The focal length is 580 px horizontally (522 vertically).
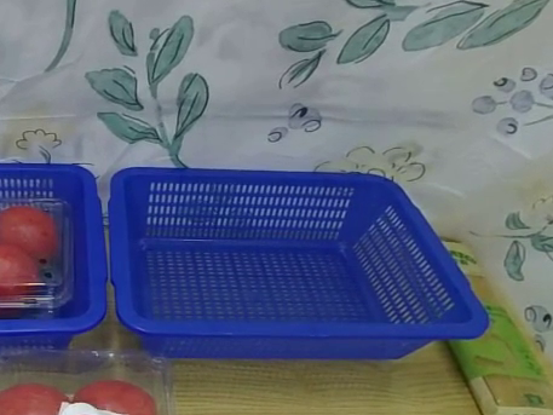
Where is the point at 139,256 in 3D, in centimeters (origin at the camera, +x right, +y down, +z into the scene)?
(-16.1, 6.4, 68.2)

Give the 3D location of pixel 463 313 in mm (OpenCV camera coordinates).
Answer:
(168, 112, 602)

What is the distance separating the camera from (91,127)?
0.623 metres

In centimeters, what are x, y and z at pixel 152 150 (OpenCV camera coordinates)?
(-14.0, -7.4, 65.8)

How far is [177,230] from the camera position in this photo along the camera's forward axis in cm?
71.1

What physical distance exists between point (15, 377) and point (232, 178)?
36.6 cm

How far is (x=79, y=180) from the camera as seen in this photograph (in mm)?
619

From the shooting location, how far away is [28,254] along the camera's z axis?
54.5 centimetres

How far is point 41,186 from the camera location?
633mm

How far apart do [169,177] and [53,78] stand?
19.2 cm

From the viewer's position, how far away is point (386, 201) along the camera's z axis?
0.738 m

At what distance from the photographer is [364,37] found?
2.029ft

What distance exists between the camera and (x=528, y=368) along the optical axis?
0.659 metres

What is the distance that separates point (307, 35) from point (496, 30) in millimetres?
169

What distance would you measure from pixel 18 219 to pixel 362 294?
40.8cm

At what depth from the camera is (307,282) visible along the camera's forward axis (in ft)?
2.370
